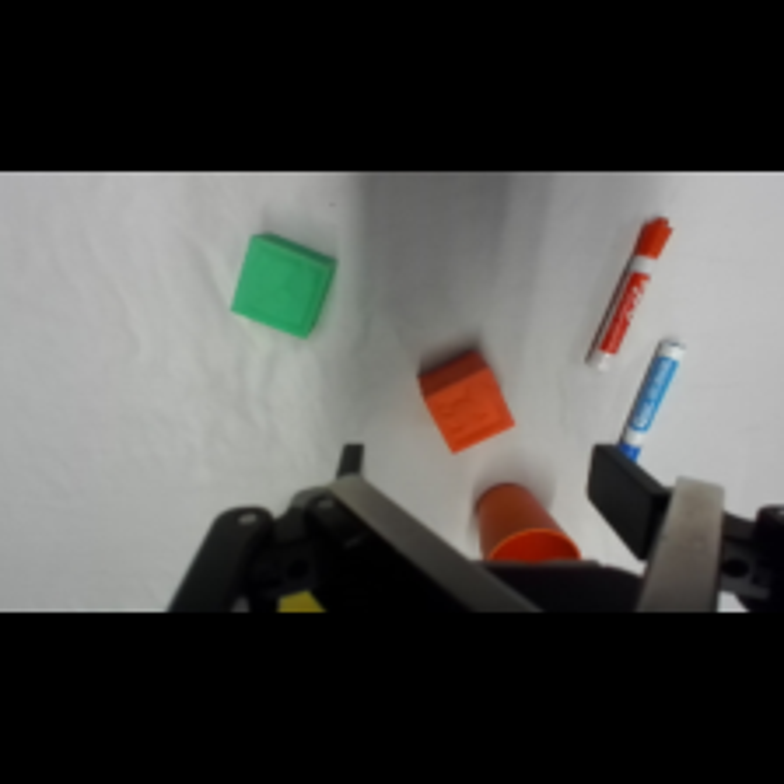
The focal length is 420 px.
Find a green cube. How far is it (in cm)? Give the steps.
Position in the image: (285, 285)
Edge pixels: (270, 324), (296, 244)
Size in pixels = √((296 - 270)² + (324 - 244)²) = 84 px
True size ≈ 5.9 cm
Depth = focal length · true size / size in pixels = 420 · 5.9 / 84 = 29.5 cm
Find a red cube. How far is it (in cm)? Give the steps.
Position in the image: (463, 397)
Edge pixels: (446, 359), (482, 439)
Size in pixels = √((482 - 446)² + (439 - 359)²) = 88 px
True size ≈ 7.6 cm
Depth = focal length · true size / size in pixels = 420 · 7.6 / 88 = 36.3 cm
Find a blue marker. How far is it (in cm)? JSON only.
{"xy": [652, 397], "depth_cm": 37.8}
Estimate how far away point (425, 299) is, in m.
0.354
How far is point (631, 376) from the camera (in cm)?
38.5
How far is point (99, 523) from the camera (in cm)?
42.0
